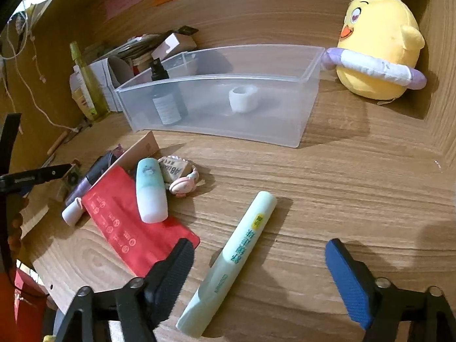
To get the mint tube located at x=151, y=190 more centred, should the arm rotate the camera a bit left?
yes
If you removed whichever of the pale green pen located at x=234, y=257 or the yellow plush chick located at x=380, y=54 is further right in the image, which would remain?
the pale green pen
Suppose someone exchanges the positions of the pale green pen located at x=234, y=257 and the red pouch located at x=131, y=225; where would the pale green pen located at x=234, y=257 sit relative to the red pouch located at x=131, y=225 in the photo, left or right?
left
If the camera image is displayed rotated a half-turn, which side, right or left, would the yellow plush chick located at x=380, y=54 be on relative to the dark spray bottle located at x=164, y=97?
left
If the lens is focused on the pale green pen located at x=234, y=257, should I tell the photographer to turn the focus farther or nearer to sharpen the dark spray bottle located at x=164, y=97?
farther
Suppose you trimmed away the left half of the picture. Would most of the mint tube located at x=151, y=190 remain?
no
